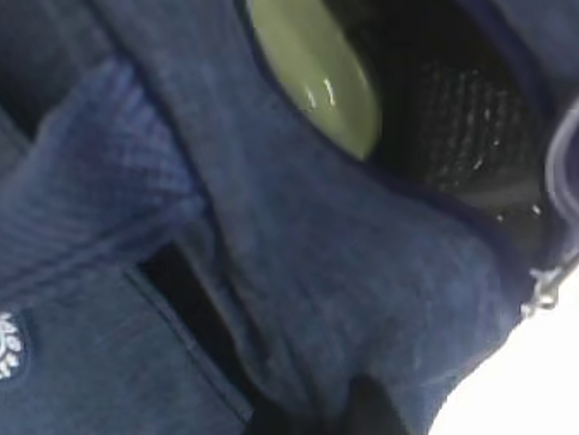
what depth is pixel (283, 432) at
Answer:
~9.9 centimeters.
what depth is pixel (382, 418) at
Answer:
~10.2 centimeters.
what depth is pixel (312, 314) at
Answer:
~10.4 centimeters.
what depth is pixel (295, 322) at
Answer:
~10.3 centimeters.
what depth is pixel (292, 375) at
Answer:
~10.4 centimeters.
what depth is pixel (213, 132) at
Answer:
~9.8 centimeters.
